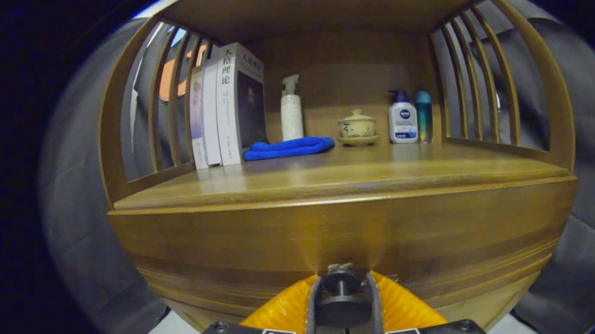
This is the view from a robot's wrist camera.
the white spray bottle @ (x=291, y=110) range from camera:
17 inches.
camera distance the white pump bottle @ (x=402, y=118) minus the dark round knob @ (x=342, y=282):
11 inches.
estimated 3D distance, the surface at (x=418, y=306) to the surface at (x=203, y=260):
7 inches.
